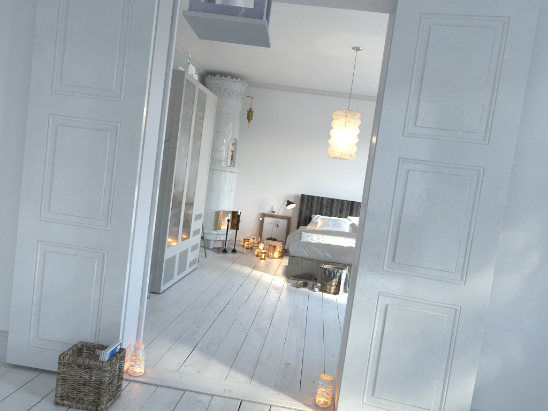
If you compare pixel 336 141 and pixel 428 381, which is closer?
pixel 428 381

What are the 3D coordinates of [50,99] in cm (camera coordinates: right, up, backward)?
(-124, 64, -264)

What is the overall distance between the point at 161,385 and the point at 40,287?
898 millimetres

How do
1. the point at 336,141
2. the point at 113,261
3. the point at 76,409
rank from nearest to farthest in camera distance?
the point at 76,409 → the point at 113,261 → the point at 336,141

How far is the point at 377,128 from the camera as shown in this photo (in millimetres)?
2581

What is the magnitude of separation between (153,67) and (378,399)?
7.27ft

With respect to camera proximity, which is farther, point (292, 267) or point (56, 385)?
point (292, 267)

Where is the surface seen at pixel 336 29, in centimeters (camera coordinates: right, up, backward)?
(62, 183, -470)

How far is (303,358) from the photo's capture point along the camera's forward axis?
3.50m

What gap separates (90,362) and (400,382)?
1.61 m

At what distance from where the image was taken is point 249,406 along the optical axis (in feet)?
8.82

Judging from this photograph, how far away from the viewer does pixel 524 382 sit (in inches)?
102

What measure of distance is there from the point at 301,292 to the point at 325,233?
1469mm

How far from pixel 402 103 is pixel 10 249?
2.38 metres

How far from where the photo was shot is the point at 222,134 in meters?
7.56

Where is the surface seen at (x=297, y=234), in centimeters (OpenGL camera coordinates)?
(34, -28, -672)

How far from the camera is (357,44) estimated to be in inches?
201

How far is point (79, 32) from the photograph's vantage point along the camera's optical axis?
2.60m

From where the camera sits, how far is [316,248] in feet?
19.8

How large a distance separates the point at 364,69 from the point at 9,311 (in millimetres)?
4973

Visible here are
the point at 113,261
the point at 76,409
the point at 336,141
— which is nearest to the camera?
the point at 76,409

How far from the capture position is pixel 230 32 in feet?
4.53

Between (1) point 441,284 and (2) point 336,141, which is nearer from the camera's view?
(1) point 441,284
